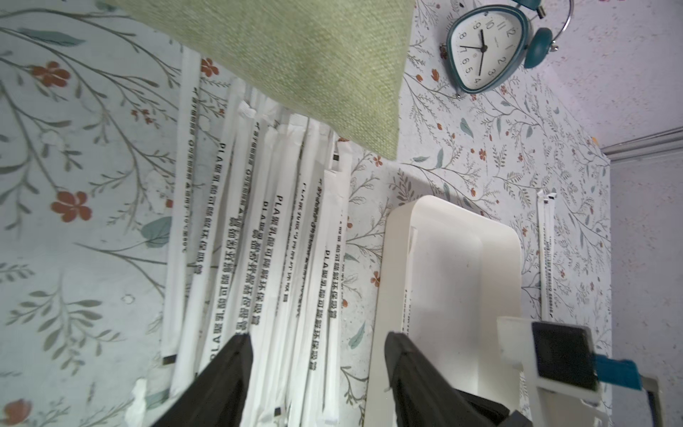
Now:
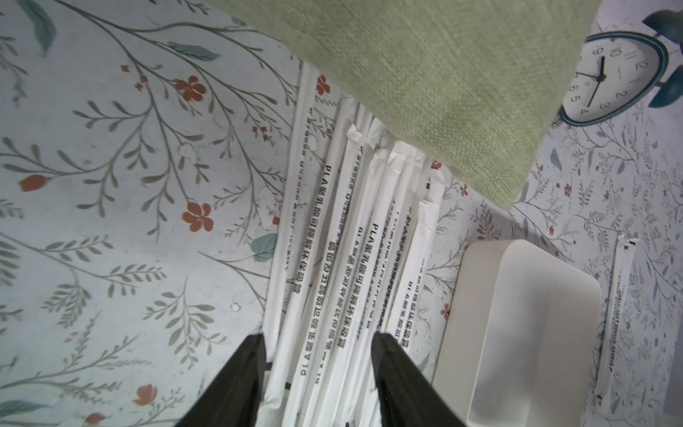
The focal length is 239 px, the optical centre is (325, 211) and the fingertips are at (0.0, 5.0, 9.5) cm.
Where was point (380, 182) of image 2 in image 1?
[281, 155]
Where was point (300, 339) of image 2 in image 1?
[207, 322]
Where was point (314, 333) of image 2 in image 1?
[223, 314]
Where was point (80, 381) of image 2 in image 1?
out of view
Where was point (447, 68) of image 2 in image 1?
[274, 14]
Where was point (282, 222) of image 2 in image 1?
[175, 203]
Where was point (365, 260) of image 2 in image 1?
[273, 232]
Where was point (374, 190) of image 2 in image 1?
[276, 163]
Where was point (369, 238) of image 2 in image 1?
[274, 210]
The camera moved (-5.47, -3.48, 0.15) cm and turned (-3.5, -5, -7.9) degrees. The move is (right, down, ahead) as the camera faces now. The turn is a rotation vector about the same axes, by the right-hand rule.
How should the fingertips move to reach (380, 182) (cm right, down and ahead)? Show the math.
Match in image 1: (281, 155)
Lens distortion: small
Corrected for the turn = (281, 155) rotated by (3.5, 5, 7.9) degrees = (311, 136)
Disparity in x = 311 - 380 = -69 px
Pixels from centre = 311 - 325 = -14 px
Depth = (focal length * move right - pixels from centre * move ahead) / disparity = (239 * (-5.47) - (-14) * 0.15) / (-69) = (-1307.33 - (-2.1)) / (-69) = -1305.23 / (-69) = 18.9 cm
Right of the camera = (x - centre x) * depth / focal length = (380 - 325) * 18.9 / 239 = 4.3 cm
Down from the camera = (y - centre y) * depth / focal length = (182 - 211) * 18.9 / 239 = -2.3 cm
From the fingertips = (right, down, depth) - fingertips = (4.3, -2.3, 18.9) - (0.0, 5.0, 9.5) = (4.3, -7.3, 9.4) cm
Between the fingers? no
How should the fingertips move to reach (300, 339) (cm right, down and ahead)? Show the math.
Match in image 1: (207, 322)
Lens distortion: small
Corrected for the turn = (207, 322) rotated by (3.5, 5, 7.9) degrees = (222, 286)
Disparity in x = 222 - 300 = -78 px
Pixels from centre = 222 - 325 = -103 px
Depth = (focal length * move right - pixels from centre * move ahead) / disparity = (239 * (-5.47) - (-103) * 0.15) / (-78) = (-1307.33 - (-15.45)) / (-78) = -1291.88 / (-78) = 16.6 cm
Right of the camera: about -1.7 cm
Down from the camera: about 8.4 cm
From the fingertips = (right, down, depth) - fingertips = (-1.7, 8.4, 16.6) - (0.0, 5.0, 9.5) = (-1.7, 3.4, 7.1) cm
Between the fingers? no
